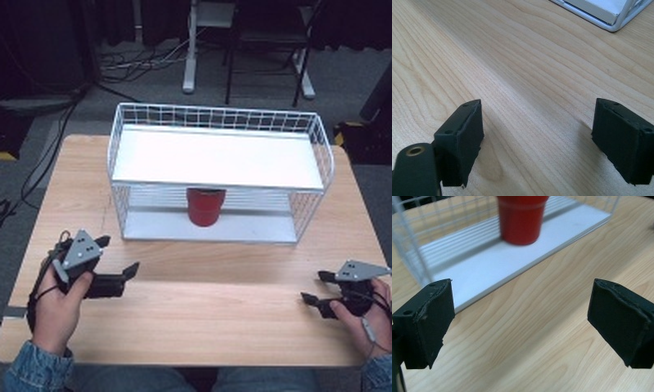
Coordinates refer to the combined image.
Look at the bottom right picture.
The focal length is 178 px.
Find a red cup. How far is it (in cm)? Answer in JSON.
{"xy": [521, 219], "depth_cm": 26.7}
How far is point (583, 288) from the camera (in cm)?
26.4
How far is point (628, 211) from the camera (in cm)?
42.5
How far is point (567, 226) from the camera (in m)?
0.354
